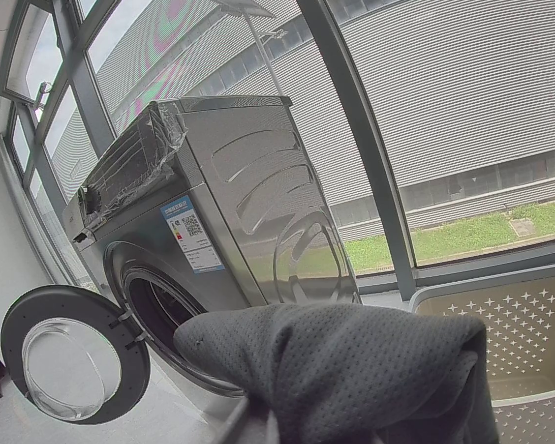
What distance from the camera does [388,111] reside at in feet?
2.79

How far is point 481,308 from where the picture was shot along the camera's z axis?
420 millimetres

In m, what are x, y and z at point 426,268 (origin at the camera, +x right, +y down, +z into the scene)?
(0.640, 0.198, 0.981)

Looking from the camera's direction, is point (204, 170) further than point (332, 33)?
No

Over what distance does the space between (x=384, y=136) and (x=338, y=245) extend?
517 millimetres

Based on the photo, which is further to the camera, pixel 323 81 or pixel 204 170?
pixel 323 81

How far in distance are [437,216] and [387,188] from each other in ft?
0.99

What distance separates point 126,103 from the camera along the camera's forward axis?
1.39 metres

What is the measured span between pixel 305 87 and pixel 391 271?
33.82 inches

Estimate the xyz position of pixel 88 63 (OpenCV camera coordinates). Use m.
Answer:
(-1.338, -1.129, 1.385)

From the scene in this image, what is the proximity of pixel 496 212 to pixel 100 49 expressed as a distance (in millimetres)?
2390

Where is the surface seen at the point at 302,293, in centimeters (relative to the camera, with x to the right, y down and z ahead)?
(4.5, 13.2, 45.7)

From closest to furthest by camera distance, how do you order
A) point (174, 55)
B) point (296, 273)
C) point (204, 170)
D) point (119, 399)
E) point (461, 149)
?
1. point (204, 170)
2. point (296, 273)
3. point (119, 399)
4. point (461, 149)
5. point (174, 55)

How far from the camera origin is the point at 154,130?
0.957 ft

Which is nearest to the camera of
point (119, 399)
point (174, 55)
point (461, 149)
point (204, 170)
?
point (204, 170)

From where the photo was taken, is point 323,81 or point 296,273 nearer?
point 296,273

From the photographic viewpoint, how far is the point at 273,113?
52.6 cm

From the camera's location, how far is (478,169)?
774 millimetres

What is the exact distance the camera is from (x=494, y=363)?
44.6 cm

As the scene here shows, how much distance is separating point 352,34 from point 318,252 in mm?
814

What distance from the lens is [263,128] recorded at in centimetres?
47.8

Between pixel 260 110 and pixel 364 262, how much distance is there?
86.8 centimetres

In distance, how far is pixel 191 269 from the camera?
0.38 m
